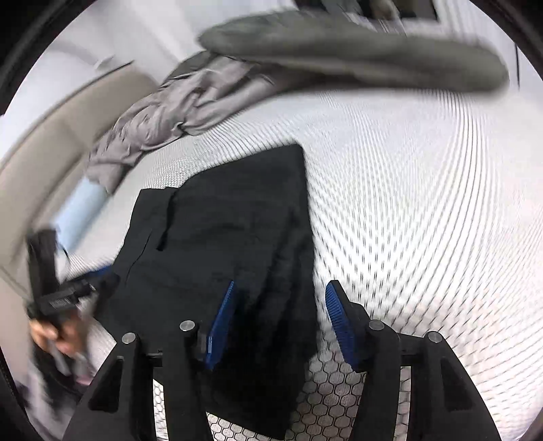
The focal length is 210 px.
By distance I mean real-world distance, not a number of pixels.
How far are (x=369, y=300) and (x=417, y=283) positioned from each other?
39mm

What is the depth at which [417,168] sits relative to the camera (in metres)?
0.180

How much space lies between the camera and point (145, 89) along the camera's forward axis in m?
1.149

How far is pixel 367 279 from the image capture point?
5.58 inches

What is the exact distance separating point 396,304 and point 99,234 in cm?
70.9

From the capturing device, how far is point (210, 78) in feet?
1.582

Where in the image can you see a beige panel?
(41, 142)

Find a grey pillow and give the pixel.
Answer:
[356,51]

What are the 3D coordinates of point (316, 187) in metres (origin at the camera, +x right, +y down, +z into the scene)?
(0.042, -0.049, 0.219)

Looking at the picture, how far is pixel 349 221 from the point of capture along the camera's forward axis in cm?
17.8

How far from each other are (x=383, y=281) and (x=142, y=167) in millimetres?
850

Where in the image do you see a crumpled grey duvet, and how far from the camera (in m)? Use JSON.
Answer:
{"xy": [163, 115], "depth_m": 0.564}

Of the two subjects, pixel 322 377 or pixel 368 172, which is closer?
pixel 322 377

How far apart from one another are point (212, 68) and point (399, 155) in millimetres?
589

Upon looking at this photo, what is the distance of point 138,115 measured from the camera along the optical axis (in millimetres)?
656

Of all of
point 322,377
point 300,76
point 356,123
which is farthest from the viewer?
point 300,76

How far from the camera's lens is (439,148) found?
181mm

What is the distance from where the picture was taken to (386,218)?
0.541 ft

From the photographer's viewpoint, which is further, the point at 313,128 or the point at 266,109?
the point at 266,109

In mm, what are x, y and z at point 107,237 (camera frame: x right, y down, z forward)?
(-450, 11, 414)

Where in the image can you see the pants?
[231,231]
